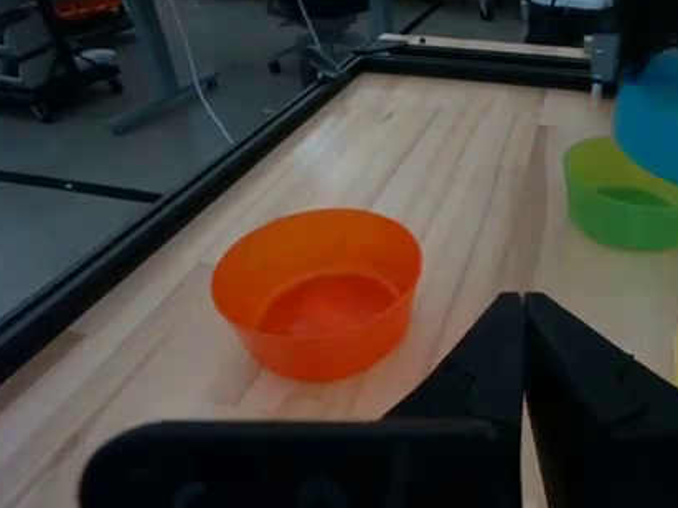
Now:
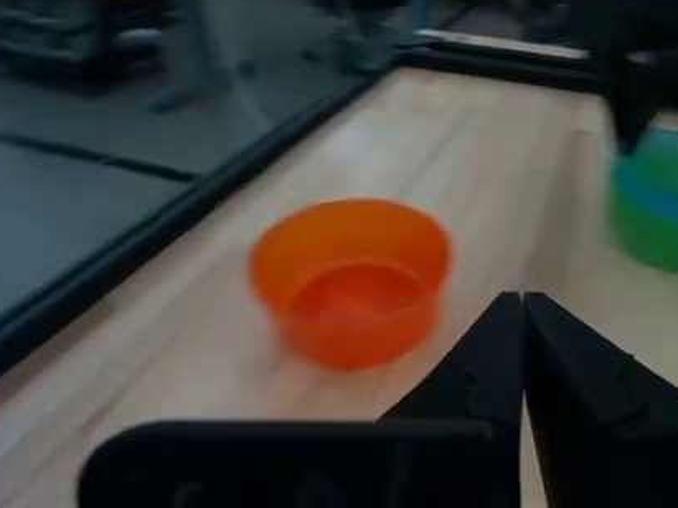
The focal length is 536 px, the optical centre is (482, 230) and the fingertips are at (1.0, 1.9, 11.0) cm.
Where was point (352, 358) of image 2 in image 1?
[326, 369]
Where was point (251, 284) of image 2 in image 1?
[220, 301]
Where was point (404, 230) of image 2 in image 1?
[372, 237]
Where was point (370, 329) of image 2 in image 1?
[343, 339]
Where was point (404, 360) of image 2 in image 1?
[379, 368]
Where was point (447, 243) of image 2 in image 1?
[417, 246]
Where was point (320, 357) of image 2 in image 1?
[292, 370]
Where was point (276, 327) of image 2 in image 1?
[245, 343]
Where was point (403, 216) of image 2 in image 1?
[370, 224]
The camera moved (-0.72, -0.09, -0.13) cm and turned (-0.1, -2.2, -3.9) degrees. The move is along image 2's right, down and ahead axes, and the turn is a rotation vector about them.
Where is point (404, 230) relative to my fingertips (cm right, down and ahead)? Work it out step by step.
Match in image 1: (372, 237)
Lens distortion: small
With the camera's turn undone = (372, 237) rotated by (0.1, 2.2, 3.9) degrees = (393, 229)
Shift in x = 393 - 404 = -11 px
Pixels from centre = 393 - 482 = -89 px
Depth = (focal length × move right - pixels from centre × move ahead) / shift = (536 × (-0.72) - (-89) × (-0.13)) / (-11) = (-385.92 - 11.57) / (-11) = -397.49 / (-11) = 36.1 cm
Right of the camera = (x - centre x) × depth / focal length = (404 - 482) × 36.1 / 536 = -5.3 cm
Down from the camera = (y - centre y) × depth / focal length = (230 - 230) × 36.1 / 536 = 0.0 cm
Offset = (right, down, depth) - fingertips = (-5.3, 0.0, 36.1) - (1.0, 1.9, 11.0) = (-6.3, -1.9, 25.1) cm
Would closing now pinch that exact spot? no
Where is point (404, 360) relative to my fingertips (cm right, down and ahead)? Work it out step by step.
Match in image 1: (379, 368)
Lens distortion: small
With the camera's turn undone = (379, 368) rotated by (0.1, 2.2, 3.9) degrees = (391, 359)
Shift in x = 391 - 404 = -13 px
Pixels from centre = 391 - 482 = -91 px
Depth = (focal length × move right - pixels from centre × move ahead) / shift = (536 × (-0.72) - (-91) × (-0.13)) / (-13) = (-385.92 - 11.83) / (-13) = -397.75 / (-13) = 30.6 cm
Right of the camera = (x - centre x) × depth / focal length = (404 - 482) × 30.6 / 536 = -4.5 cm
Down from the camera = (y - centre y) × depth / focal length = (360 - 230) × 30.6 / 536 = 7.4 cm
Offset = (right, down, depth) - fingertips = (-4.5, 7.4, 30.6) - (1.0, 1.9, 11.0) = (-5.5, 5.5, 19.6) cm
Would closing now pinch that exact spot? no
